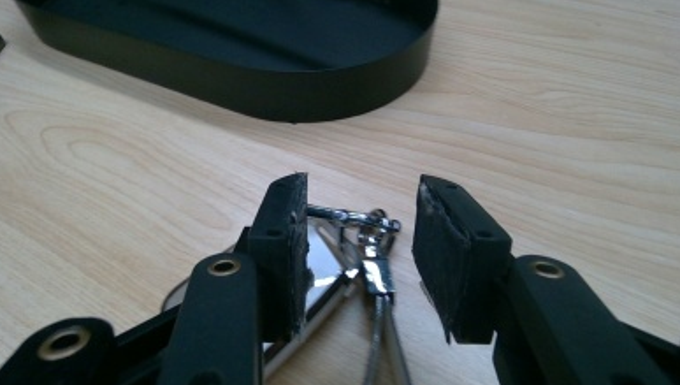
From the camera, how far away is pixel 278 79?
0.580 feet

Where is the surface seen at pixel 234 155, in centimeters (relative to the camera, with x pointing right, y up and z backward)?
(-5.0, 1.8, -18.2)

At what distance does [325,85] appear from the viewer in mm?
179

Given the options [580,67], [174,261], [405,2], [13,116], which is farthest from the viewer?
[405,2]

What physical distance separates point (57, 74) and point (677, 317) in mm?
322

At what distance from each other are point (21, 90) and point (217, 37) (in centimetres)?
11.7

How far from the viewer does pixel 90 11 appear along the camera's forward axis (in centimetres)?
27.3

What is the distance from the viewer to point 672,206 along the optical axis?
0.163 metres

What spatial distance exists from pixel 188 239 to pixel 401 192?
9.1 cm

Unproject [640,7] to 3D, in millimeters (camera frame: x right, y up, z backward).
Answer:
(218, 134, -280)

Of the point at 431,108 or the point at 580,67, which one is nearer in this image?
the point at 431,108

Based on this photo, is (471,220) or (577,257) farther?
(577,257)

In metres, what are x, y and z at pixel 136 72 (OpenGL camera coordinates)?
(-0.118, 0.069, -0.218)

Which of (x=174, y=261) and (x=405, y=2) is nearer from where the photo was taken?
(x=174, y=261)

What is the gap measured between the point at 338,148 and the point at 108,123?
122mm

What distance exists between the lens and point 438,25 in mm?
263

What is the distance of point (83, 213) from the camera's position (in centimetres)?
16.0

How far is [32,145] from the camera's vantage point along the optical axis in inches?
7.36

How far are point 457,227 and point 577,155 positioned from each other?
13.8cm

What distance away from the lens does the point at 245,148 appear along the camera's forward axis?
0.185 meters

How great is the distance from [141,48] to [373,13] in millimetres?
152

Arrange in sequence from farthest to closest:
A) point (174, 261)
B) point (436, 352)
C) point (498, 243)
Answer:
point (174, 261) > point (436, 352) > point (498, 243)

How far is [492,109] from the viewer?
20.4 centimetres
